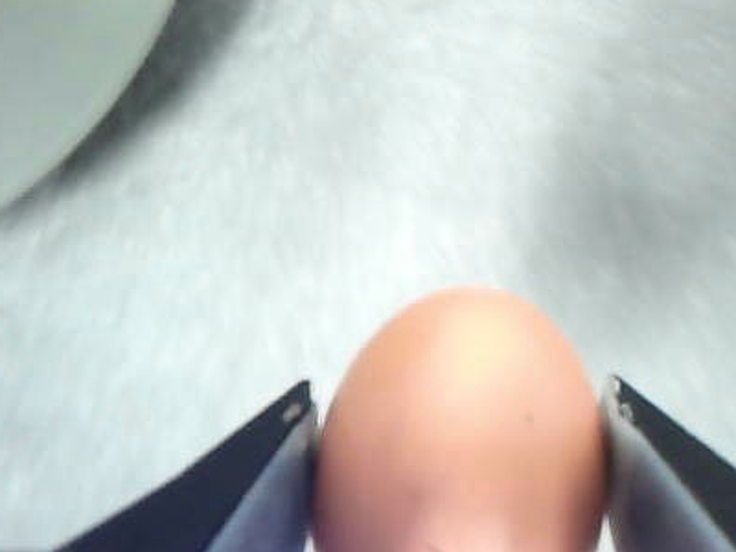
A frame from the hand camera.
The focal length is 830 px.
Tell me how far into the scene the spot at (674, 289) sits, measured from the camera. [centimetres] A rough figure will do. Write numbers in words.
twenty-two centimetres

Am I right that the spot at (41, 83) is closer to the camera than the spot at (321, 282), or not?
yep

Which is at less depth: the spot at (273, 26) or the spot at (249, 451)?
the spot at (249, 451)

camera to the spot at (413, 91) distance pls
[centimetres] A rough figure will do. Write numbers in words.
twenty-three centimetres

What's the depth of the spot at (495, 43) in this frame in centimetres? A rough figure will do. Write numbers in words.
twenty-two centimetres

